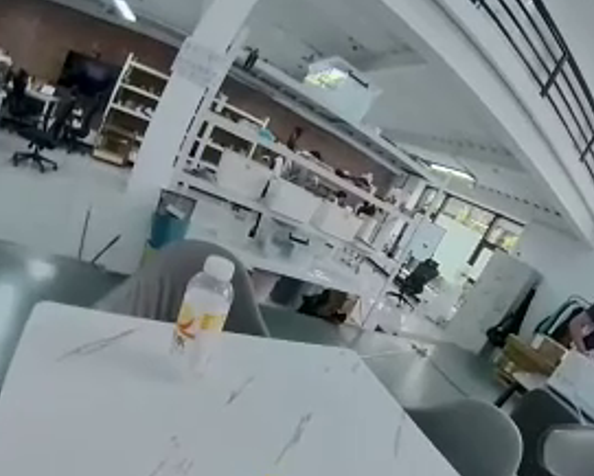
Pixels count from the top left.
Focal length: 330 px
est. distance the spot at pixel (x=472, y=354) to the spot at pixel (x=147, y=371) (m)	4.83
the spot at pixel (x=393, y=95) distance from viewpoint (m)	4.21
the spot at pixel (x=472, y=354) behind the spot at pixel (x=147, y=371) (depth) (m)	3.68
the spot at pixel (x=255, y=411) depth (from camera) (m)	0.49
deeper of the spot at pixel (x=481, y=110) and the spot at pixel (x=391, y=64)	spot at pixel (x=391, y=64)
